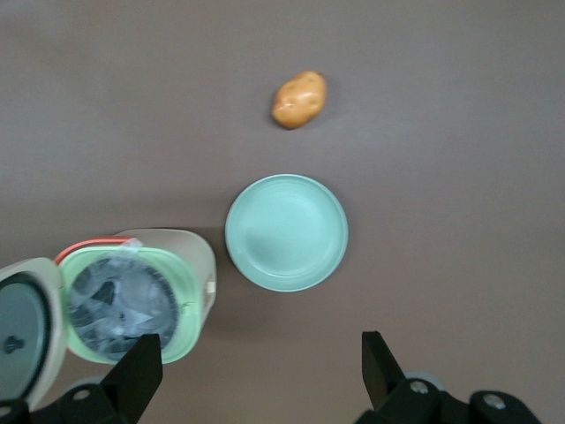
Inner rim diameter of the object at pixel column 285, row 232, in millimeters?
approx. 190 mm
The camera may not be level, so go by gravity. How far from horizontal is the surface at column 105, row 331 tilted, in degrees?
approx. 3°
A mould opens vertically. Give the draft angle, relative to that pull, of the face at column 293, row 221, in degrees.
approx. 90°
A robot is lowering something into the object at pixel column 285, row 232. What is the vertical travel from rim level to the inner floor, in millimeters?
approx. 18 mm
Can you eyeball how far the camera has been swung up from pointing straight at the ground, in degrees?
approx. 9°
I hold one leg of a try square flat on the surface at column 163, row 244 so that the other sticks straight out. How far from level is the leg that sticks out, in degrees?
approx. 2°
